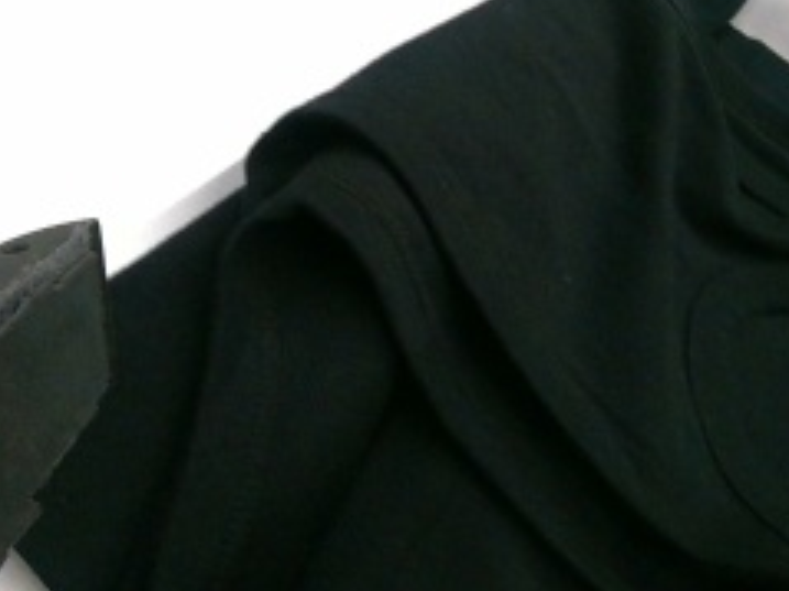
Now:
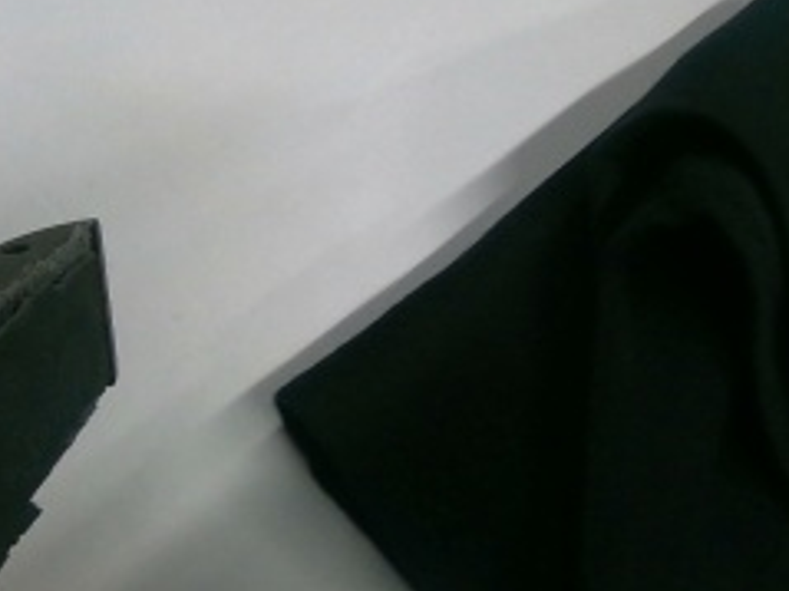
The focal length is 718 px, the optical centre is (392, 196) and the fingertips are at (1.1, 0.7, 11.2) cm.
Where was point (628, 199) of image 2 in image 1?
[262, 197]
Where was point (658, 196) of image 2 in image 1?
[279, 193]
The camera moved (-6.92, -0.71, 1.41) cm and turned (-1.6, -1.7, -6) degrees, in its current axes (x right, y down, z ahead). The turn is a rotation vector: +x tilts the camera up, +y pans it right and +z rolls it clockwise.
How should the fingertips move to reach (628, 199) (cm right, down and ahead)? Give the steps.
Same point in image 1: (262, 197)
Lens distortion: small
Corrected for the turn = (262, 197) rotated by (1.6, 1.7, 6) degrees = (285, 165)
Parallax in x = 285 - 628 = -343 px
Pixels from centre = 285 - 392 = -107 px
Depth = (focal length * move right - pixels from centre * move ahead) / parallax = (718 * (-6.92) - (-107) * 1.41) / (-343) = (-4968.56 - (-150.87)) / (-343) = -4817.69 / (-343) = 14.0 cm
Right of the camera = (x - centre x) * depth / focal length = (628 - 392) * 14.0 / 718 = 4.6 cm
Down from the camera = (y - centre y) * depth / focal length = (199 - 196) * 14.0 / 718 = 0.1 cm
From the fingertips = (right, down, depth) - fingertips = (4.6, 0.1, 14.0) - (1.1, 0.7, 11.2) = (3.5, -0.6, 2.8) cm
Between the fingers? no
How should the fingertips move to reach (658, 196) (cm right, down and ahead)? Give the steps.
Same point in image 1: (279, 193)
Lens distortion: small
Corrected for the turn = (279, 193) rotated by (1.6, 1.7, 6) degrees = (303, 162)
Parallax in x = 303 - 658 = -355 px
Pixels from centre = 303 - 392 = -89 px
Depth = (focal length * move right - pixels from centre * move ahead) / parallax = (718 * (-6.92) - (-89) * 1.41) / (-355) = (-4968.56 - (-125.49)) / (-355) = -4843.07 / (-355) = 13.6 cm
Right of the camera = (x - centre x) * depth / focal length = (658 - 392) * 13.6 / 718 = 5.0 cm
Down from the camera = (y - centre y) * depth / focal length = (196 - 196) * 13.6 / 718 = 0.0 cm
From the fingertips = (right, down, depth) - fingertips = (5.0, 0.0, 13.6) - (1.1, 0.7, 11.2) = (3.9, -0.7, 2.4) cm
Between the fingers? no
